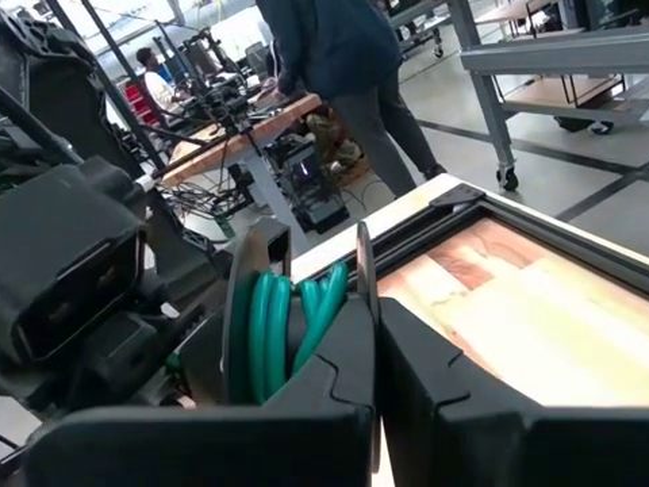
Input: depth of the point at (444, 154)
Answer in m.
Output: Somewhere near 2.910 m.
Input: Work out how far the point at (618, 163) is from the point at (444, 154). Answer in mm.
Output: Around 1126 mm.
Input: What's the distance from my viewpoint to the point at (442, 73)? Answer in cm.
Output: About 471.5 cm.
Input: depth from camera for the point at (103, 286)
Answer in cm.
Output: The point at (103, 286) sits about 15.0 cm away.
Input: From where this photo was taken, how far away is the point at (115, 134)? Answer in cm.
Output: Its depth is about 46.9 cm.
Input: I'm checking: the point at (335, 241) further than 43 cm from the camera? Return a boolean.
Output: True
